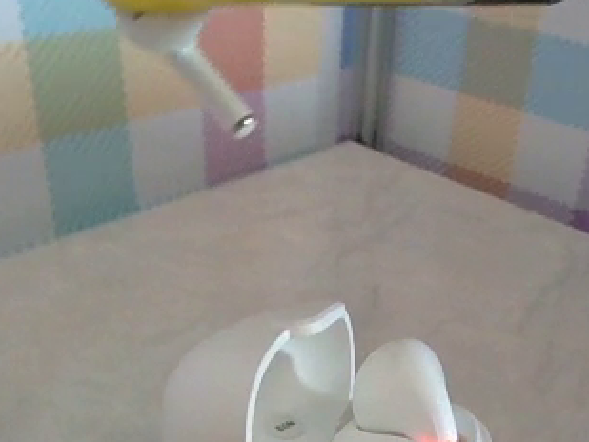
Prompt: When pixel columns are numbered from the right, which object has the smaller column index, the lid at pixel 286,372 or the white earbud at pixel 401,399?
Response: the white earbud

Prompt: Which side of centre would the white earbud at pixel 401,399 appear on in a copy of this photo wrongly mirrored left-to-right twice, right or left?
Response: right

